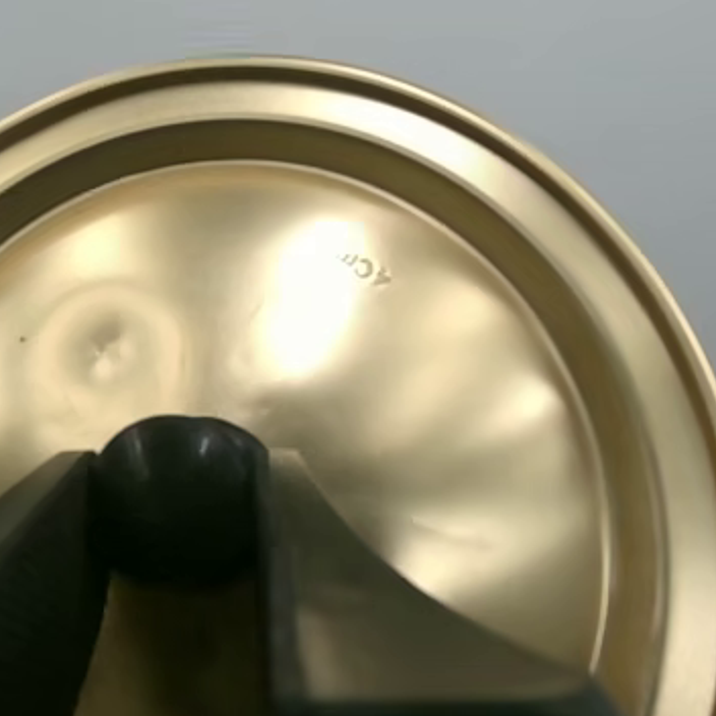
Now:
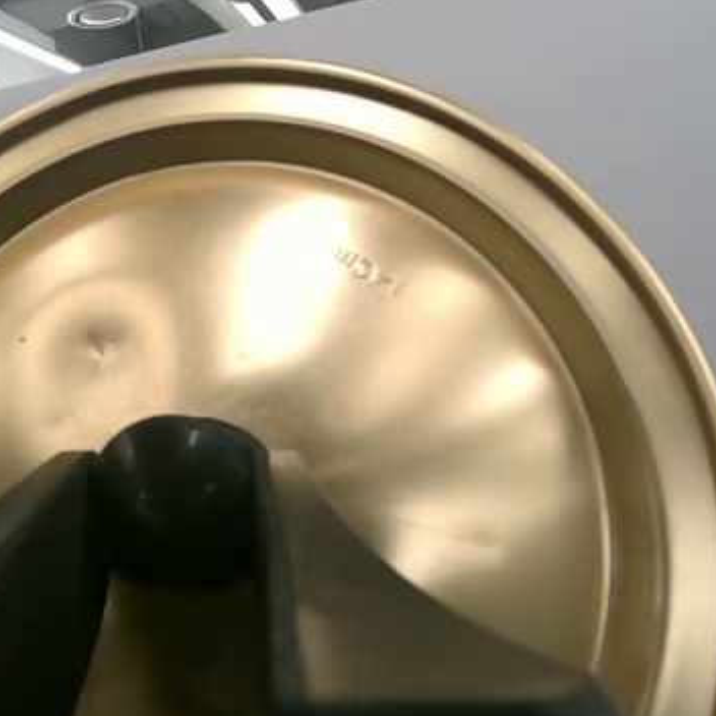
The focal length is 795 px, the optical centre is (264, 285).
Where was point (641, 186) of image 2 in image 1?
[588, 140]
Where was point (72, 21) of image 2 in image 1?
out of view
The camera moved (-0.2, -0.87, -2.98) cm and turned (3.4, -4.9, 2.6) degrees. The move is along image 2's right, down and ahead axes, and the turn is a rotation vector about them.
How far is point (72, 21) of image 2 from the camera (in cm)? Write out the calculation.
Match in image 1: out of view, so can't triangulate
Depth by eye ≈ 389.6 cm
